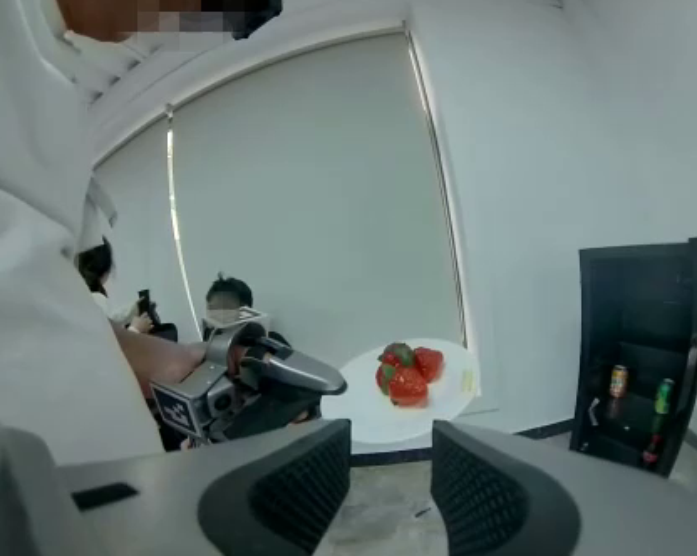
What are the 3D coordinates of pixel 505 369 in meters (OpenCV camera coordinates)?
(0.759, 0.445, 1.035)

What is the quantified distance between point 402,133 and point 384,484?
1.897 m

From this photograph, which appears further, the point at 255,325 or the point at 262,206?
the point at 262,206

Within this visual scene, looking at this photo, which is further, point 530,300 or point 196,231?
point 196,231

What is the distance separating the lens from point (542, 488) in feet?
0.133

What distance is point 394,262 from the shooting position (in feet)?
4.415

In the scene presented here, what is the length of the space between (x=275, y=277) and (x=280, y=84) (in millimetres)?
1260

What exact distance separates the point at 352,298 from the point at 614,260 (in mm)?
1199

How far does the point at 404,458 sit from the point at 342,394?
132.3 cm

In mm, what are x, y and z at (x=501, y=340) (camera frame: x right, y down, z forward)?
(724, 295, 1037)

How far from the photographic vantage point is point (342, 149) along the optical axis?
1.394 meters

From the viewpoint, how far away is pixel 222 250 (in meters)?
1.651

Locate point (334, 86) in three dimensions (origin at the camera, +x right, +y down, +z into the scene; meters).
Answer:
(-0.125, -1.171, 1.386)

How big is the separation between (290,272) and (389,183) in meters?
0.756

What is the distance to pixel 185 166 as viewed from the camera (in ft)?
5.626

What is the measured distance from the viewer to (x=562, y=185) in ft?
3.028

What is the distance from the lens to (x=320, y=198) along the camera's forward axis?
4.730ft

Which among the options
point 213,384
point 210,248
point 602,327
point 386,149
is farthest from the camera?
point 210,248

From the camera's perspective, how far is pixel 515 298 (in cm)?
101.4

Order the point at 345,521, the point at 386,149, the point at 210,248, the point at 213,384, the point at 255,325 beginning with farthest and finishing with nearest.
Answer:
1. the point at 210,248
2. the point at 386,149
3. the point at 345,521
4. the point at 255,325
5. the point at 213,384

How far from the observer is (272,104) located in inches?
59.10

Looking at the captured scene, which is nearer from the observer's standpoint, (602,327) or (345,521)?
(602,327)

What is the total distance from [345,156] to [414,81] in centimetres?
61.0
